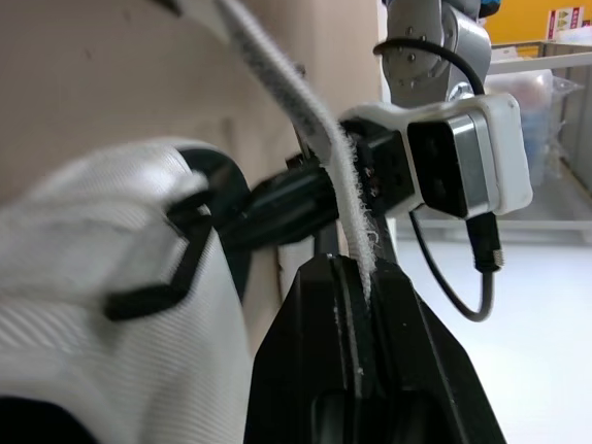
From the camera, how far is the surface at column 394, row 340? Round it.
Approximately 0.06 m.
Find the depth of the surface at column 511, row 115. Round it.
Approximately 0.15 m.
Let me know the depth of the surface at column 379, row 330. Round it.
Approximately 0.07 m.
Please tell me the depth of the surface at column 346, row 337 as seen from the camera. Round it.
Approximately 0.06 m.
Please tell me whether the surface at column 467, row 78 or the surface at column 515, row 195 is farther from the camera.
The surface at column 467, row 78.
